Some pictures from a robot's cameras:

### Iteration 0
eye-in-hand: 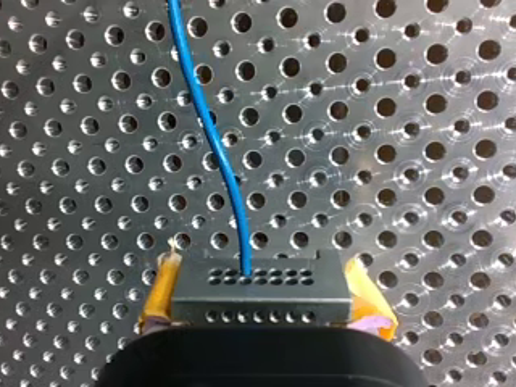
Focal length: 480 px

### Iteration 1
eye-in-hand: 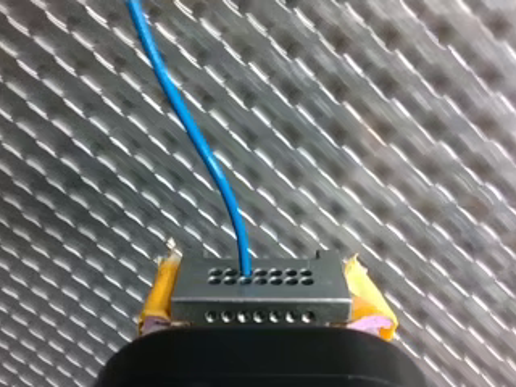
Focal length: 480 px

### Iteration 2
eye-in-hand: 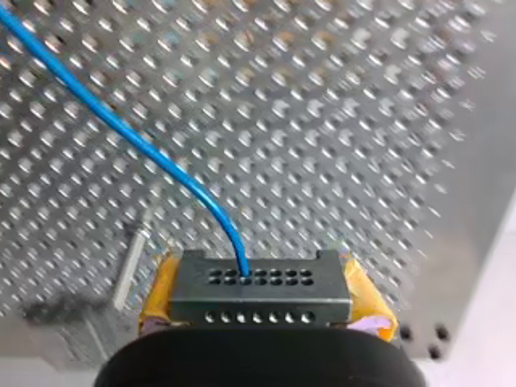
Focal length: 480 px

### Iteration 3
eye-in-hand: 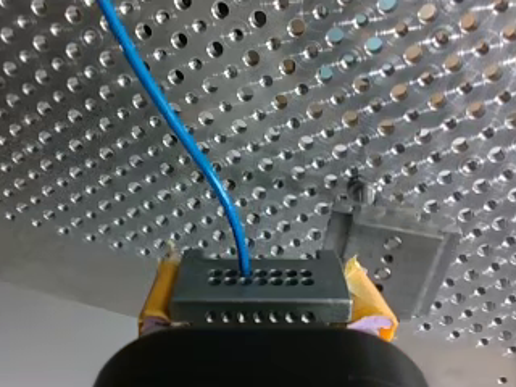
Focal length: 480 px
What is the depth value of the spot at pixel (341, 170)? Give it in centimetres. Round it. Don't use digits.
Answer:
twenty-nine centimetres
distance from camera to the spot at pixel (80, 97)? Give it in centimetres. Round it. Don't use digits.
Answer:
twenty-nine centimetres
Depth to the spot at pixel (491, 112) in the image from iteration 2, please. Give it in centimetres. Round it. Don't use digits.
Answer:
twenty-eight centimetres
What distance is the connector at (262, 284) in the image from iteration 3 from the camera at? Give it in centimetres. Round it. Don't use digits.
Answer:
twelve centimetres
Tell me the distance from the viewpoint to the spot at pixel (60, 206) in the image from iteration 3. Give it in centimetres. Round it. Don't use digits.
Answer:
thirty-four centimetres
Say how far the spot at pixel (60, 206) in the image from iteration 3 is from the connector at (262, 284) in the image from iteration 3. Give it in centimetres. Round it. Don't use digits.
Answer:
twenty-six centimetres
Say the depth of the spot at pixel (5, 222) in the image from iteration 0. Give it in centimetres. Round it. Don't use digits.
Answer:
twenty-six centimetres
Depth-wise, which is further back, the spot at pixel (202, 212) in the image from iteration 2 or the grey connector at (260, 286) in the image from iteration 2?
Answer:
the spot at pixel (202, 212) in the image from iteration 2
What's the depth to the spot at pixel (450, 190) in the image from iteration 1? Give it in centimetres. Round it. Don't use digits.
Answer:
twenty-two centimetres
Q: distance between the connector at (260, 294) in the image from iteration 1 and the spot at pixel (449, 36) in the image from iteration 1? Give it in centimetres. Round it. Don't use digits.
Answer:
fourteen centimetres
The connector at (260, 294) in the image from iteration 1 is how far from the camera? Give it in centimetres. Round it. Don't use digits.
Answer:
eleven centimetres
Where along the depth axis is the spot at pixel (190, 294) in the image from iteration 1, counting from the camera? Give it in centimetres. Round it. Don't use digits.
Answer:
eleven centimetres
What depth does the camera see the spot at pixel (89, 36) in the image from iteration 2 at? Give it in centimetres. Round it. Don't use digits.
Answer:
twenty-six centimetres
